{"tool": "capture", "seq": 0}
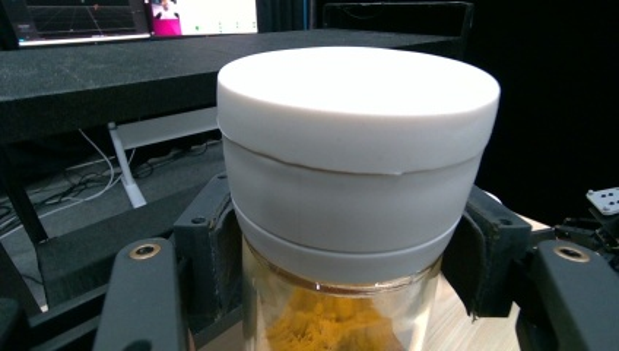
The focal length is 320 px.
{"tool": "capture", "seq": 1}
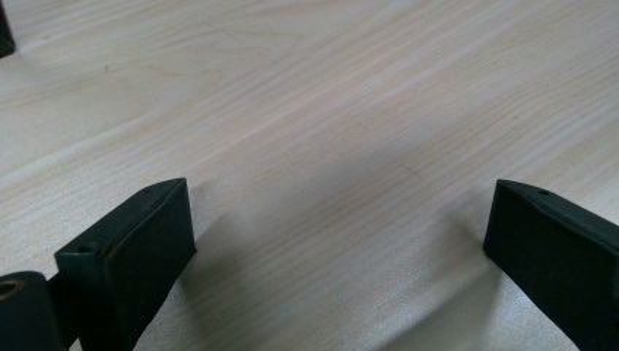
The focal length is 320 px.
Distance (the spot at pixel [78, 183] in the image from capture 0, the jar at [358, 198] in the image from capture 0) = 2433 mm
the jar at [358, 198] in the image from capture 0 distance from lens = 54 mm
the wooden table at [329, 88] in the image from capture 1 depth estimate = 148 mm
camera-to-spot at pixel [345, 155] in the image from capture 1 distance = 133 mm
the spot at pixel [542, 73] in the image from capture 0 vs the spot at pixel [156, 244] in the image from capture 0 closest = The spot at pixel [156, 244] in the image from capture 0
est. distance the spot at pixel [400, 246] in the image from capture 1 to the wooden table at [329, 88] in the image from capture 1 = 77 mm
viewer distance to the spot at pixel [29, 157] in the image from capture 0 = 1799 mm
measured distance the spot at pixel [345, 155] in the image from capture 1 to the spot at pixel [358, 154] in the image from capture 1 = 6 mm
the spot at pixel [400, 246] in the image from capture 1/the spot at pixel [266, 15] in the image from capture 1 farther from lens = The spot at pixel [266, 15] in the image from capture 1
